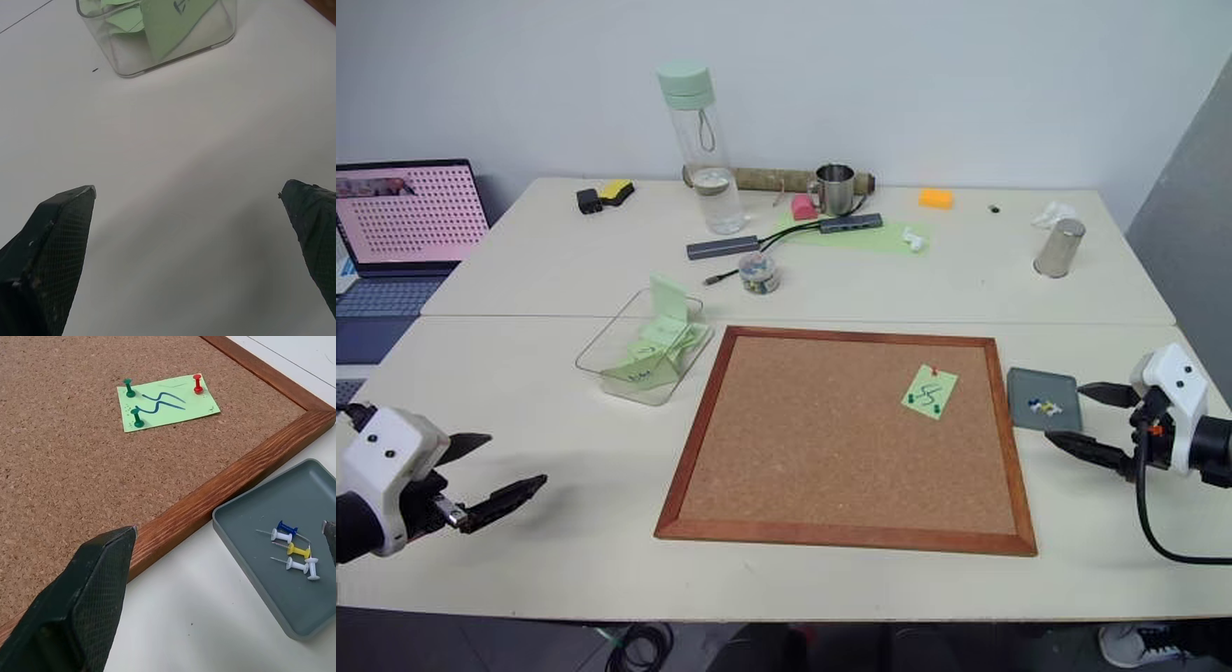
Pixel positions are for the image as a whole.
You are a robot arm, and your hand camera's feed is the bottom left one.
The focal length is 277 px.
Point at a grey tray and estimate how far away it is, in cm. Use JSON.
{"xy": [313, 489], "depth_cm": 19.6}
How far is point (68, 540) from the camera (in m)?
0.166
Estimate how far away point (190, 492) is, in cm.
18.4
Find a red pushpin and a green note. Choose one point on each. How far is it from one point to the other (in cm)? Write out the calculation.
Red pushpin: pixel (198, 388), depth ≈ 22.6 cm
Green note: pixel (167, 402), depth ≈ 22.4 cm
Gap across the image ≈ 2.8 cm
Depth gap = 22.6 − 22.4 = 0.2 cm
Straight-line distance = √(gap across the image² + depth gap²) = √(2.8² + 0.2²) = 2.8 cm
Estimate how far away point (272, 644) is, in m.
0.151
